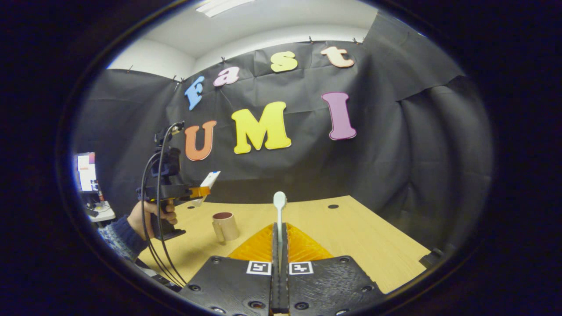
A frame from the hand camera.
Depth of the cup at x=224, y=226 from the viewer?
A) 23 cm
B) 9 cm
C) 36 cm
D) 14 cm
C) 36 cm
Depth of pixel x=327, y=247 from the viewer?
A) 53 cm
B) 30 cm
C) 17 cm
B) 30 cm
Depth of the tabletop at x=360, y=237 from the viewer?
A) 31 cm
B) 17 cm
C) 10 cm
A) 31 cm
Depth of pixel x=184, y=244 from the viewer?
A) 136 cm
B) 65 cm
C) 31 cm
C) 31 cm
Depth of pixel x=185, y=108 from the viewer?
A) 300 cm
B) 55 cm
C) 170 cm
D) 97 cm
D) 97 cm
